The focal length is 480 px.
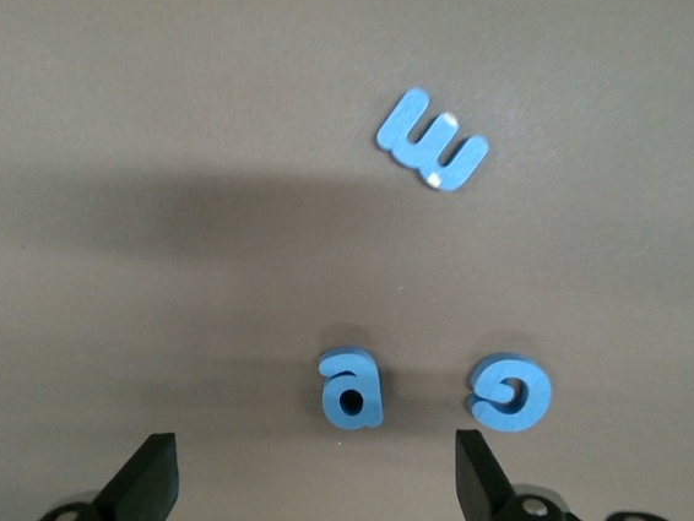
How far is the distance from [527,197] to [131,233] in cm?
15.4

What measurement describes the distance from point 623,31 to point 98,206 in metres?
0.205

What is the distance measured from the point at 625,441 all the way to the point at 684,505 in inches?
1.64

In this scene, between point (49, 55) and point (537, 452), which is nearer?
point (49, 55)

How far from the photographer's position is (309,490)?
0.671 ft

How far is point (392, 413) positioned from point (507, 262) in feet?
0.255

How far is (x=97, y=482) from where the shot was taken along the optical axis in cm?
20.5

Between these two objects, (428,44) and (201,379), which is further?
(201,379)

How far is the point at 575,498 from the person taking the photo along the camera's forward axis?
0.204 metres

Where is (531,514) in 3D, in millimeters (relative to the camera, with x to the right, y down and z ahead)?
(40, 54, 100)

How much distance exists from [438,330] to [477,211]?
0.050m

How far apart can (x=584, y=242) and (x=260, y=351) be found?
0.135m

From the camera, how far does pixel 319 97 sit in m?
0.175

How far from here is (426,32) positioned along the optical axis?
6.72 inches

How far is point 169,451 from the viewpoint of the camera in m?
0.142

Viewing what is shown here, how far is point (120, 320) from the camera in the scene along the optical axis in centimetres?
19.1

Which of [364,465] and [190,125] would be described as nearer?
[190,125]

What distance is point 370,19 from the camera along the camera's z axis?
170 mm

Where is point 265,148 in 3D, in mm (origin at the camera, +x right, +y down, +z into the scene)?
(-31, -42, 179)

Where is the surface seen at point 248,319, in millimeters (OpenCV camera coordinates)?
(-40, 24, 191)

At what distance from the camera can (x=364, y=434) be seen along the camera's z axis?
199 mm
